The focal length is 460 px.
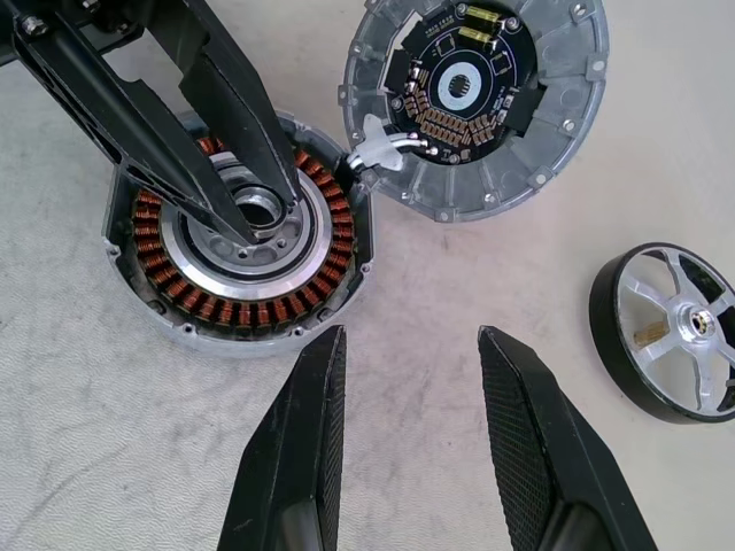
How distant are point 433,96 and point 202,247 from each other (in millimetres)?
95

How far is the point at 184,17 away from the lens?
133 millimetres

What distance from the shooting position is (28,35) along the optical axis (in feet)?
0.339

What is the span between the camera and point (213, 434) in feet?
0.484

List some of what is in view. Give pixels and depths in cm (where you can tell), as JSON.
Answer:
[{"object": "spoked rotor", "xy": [674, 334], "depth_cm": 20.2}, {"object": "small metal ring", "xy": [261, 214]}]

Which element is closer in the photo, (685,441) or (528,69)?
(528,69)

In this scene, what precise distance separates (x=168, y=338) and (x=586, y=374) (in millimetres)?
176

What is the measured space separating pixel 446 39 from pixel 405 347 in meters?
0.113

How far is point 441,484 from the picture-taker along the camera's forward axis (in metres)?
0.163

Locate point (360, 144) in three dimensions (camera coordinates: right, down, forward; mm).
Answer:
(-1, -47, 166)

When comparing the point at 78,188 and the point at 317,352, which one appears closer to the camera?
the point at 317,352

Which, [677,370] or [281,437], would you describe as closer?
[281,437]

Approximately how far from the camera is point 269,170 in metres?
0.146

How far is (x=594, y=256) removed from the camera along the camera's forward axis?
232 millimetres

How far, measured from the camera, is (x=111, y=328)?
152 millimetres

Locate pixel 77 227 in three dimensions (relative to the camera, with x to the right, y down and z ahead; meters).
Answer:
(-0.103, -0.015, 0.161)

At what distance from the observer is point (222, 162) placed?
15.9 centimetres

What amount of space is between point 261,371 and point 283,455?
101 mm
